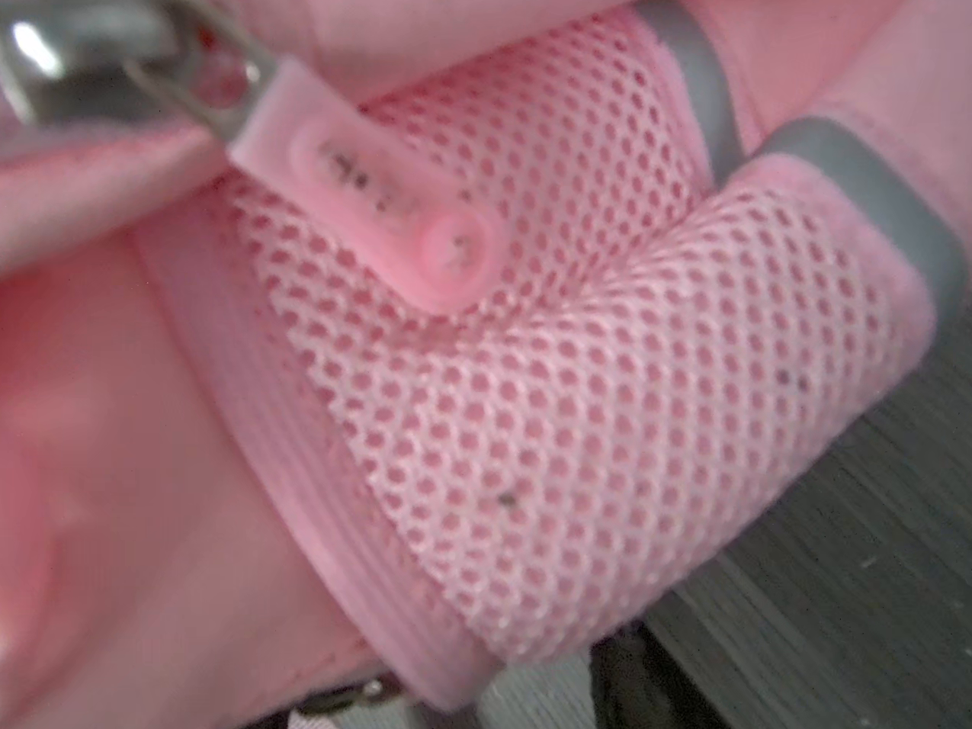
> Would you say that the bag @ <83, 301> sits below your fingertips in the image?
No.
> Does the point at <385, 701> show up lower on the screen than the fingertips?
Yes.
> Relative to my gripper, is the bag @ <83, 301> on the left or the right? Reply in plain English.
Measured against the claw, the bag @ <83, 301> lies left.
